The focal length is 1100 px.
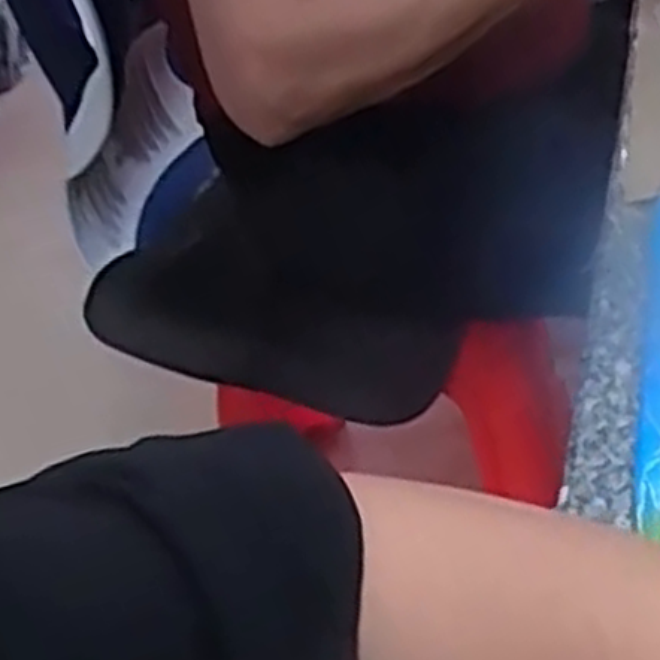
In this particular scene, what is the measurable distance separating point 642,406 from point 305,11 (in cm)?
35.9

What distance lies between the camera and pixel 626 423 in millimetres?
463

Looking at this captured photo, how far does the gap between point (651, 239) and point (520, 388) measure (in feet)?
1.438

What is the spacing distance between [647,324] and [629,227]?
0.264ft

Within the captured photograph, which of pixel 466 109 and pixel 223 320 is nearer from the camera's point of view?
pixel 466 109

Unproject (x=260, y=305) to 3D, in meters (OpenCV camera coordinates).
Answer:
(-0.060, -0.021, 1.029)

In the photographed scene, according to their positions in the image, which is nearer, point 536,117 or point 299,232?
point 536,117

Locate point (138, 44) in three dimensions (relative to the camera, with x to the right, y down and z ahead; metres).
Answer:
(-0.172, -0.264, 1.086)

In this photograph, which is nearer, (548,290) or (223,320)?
(548,290)

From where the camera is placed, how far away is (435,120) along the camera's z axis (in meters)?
0.947

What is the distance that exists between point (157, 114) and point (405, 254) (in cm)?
36.5

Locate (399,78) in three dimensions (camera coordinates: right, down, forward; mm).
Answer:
(47, -160, 716)

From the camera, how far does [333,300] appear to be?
1000 mm

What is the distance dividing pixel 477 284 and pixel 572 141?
147mm

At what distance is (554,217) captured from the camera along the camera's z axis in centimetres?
89.7

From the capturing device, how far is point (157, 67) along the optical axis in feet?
3.833

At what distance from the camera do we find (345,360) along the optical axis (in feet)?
3.289

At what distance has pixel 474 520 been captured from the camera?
0.284m

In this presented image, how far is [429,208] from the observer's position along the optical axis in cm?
94.3

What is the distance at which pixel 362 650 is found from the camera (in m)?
0.274

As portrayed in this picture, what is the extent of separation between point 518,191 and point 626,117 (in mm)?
255
